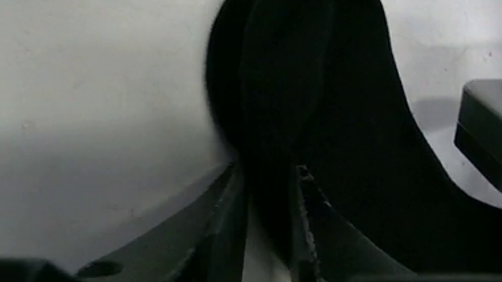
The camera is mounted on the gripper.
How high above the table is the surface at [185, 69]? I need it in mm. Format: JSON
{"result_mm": 0}
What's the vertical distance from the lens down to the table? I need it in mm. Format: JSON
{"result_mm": 130}
